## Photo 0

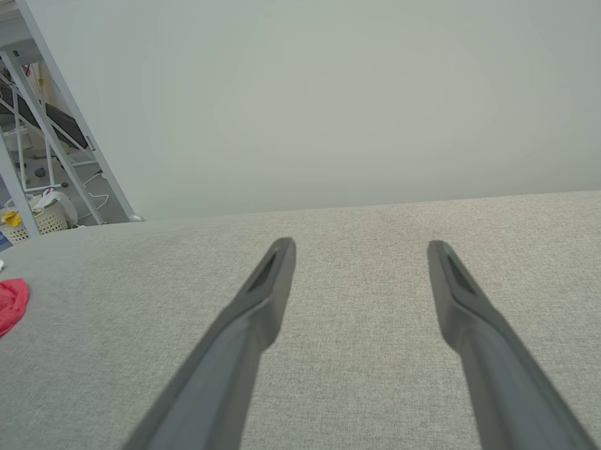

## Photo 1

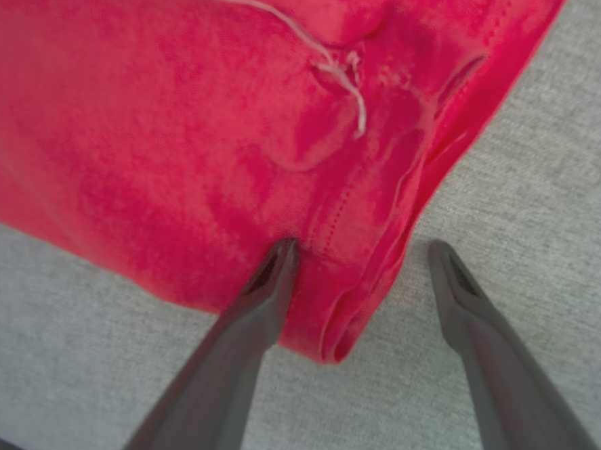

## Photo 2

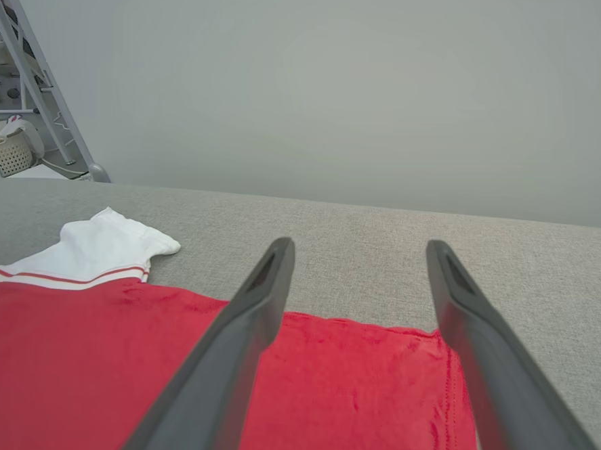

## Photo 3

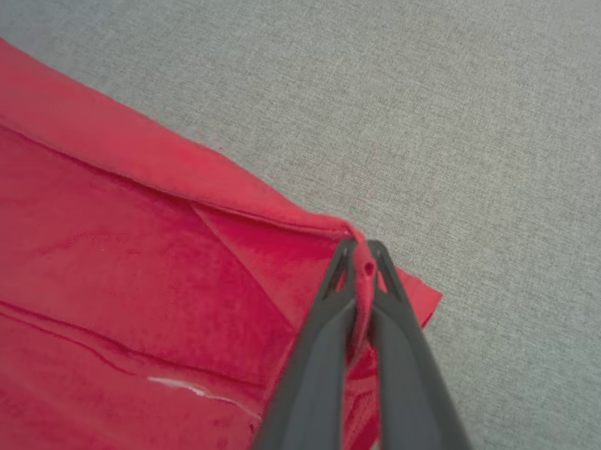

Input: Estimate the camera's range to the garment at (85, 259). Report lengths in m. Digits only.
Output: 0.170
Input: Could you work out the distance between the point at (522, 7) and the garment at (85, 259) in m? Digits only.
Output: 0.300
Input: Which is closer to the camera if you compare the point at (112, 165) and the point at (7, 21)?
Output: point at (112, 165)
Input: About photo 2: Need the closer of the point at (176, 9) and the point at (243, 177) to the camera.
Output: point at (176, 9)
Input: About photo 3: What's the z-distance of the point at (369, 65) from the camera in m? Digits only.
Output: 0.191
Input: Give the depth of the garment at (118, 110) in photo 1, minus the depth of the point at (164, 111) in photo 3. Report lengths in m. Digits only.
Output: -0.095
